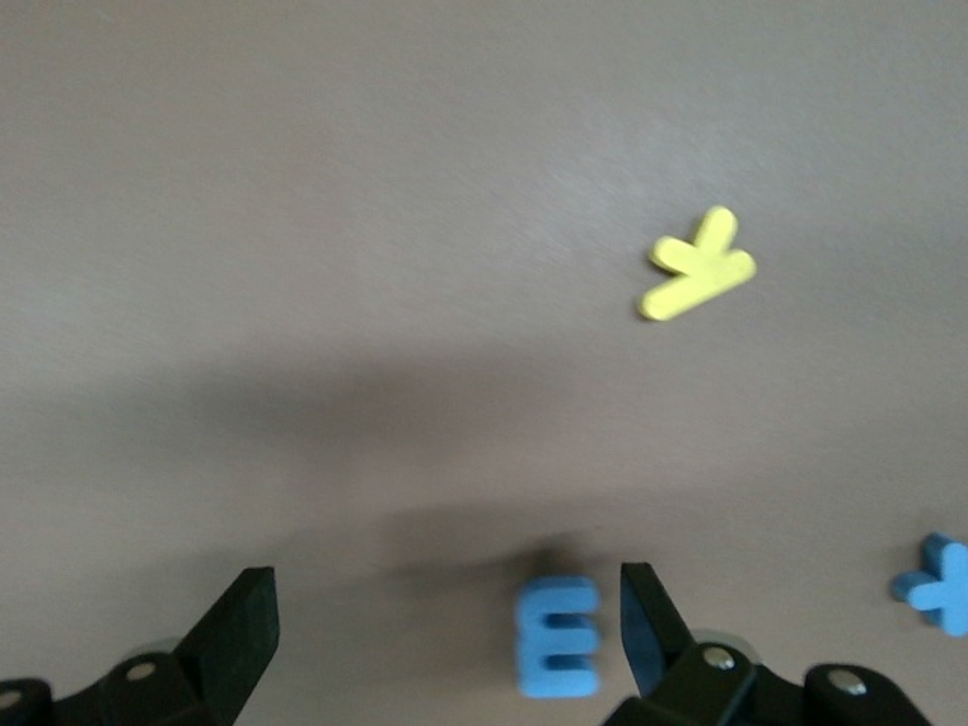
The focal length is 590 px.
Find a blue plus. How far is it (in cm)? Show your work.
Pixel: (941, 584)
Edges: (930, 536), (930, 622)
Size in pixels = 622 − 536 = 86 px
True size ≈ 2.7 cm
Distance = focal length × true size / size in pixels = 590 × 2.7 / 86 = 18.5 cm
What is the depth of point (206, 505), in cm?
17.9
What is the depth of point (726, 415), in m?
0.178
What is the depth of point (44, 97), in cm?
16.6
